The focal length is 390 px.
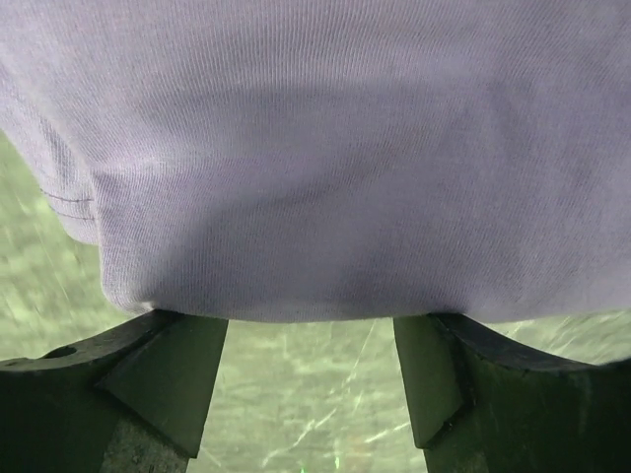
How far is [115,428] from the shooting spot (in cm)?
6.9

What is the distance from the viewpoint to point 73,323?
0.582 feet

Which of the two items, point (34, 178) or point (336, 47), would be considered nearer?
point (336, 47)

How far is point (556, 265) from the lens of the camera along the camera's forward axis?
0.364 feet

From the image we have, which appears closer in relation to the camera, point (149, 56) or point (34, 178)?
point (149, 56)

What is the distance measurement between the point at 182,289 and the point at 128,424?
4.0 cm

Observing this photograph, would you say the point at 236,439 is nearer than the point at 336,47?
No

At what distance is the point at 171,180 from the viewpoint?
98 millimetres

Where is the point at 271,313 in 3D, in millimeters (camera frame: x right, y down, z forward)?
(-15, 23, 114)

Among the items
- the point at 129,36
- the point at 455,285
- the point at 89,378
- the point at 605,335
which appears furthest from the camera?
the point at 605,335

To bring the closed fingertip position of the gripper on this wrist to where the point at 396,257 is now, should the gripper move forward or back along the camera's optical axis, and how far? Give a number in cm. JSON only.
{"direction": "back", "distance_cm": 4.1}

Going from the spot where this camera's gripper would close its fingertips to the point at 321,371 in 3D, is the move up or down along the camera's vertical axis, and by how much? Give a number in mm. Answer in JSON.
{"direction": "down", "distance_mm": 52}

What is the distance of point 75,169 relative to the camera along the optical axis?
0.105 m

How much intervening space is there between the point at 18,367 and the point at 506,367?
0.257 ft

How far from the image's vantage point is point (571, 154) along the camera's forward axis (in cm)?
9.9

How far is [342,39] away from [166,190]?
56 millimetres

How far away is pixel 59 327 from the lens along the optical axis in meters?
0.180

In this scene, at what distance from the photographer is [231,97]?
0.089m

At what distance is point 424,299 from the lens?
4.44 inches

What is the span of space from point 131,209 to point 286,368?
0.128 metres

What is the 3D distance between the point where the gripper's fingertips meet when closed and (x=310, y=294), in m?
0.037

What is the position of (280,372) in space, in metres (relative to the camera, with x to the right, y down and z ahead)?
(-0.022, 0.072, 0.202)

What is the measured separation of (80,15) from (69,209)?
5.7cm

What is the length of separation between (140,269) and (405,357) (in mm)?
83

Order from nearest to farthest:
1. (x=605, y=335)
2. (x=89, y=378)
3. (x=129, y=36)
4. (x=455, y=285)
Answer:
1. (x=89, y=378)
2. (x=129, y=36)
3. (x=455, y=285)
4. (x=605, y=335)

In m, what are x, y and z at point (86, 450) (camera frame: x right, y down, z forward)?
(-0.040, 0.037, 0.065)

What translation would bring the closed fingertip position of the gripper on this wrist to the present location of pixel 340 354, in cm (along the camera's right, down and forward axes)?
(1.4, 4.0, 3.8)
